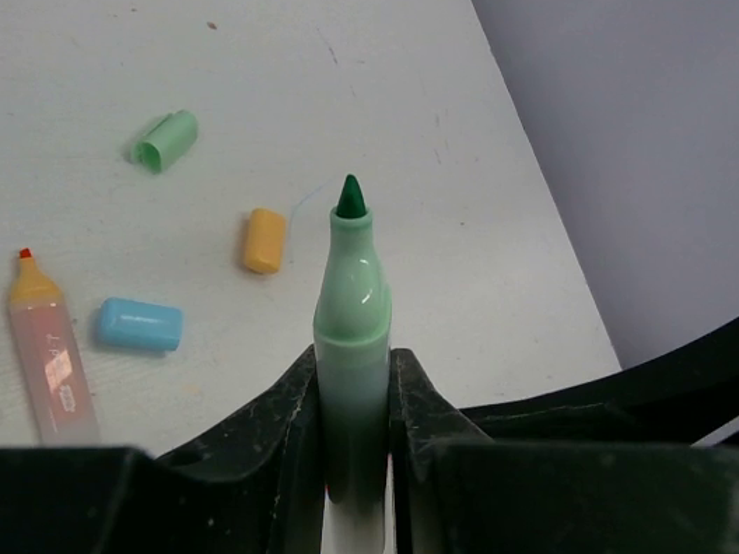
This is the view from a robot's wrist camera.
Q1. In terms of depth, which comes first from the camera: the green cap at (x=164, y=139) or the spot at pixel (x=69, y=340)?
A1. the spot at pixel (x=69, y=340)

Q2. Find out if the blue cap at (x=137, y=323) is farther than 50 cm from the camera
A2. no

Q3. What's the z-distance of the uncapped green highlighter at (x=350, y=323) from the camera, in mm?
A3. about 98 mm

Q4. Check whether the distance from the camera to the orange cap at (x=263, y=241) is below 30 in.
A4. yes

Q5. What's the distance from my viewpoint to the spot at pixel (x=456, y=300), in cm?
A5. about 48.1 cm

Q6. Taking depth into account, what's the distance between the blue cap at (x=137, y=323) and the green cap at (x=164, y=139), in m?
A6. about 0.112 m

